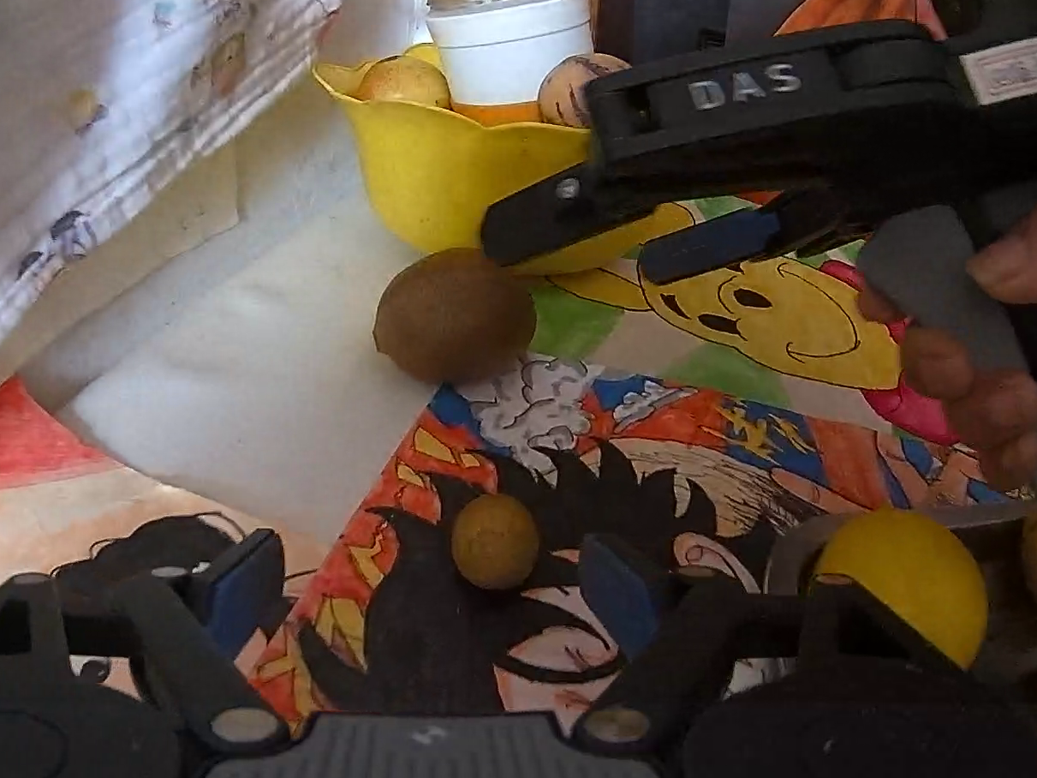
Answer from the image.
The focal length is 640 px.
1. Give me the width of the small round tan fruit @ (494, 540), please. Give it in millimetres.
That'd be about 25mm.
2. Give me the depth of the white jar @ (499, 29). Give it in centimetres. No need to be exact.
Somewhere near 25cm.
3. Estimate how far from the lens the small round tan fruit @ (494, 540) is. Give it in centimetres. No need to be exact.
That's 17cm.
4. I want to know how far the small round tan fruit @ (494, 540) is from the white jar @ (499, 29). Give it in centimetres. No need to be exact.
Straight line: 22cm.
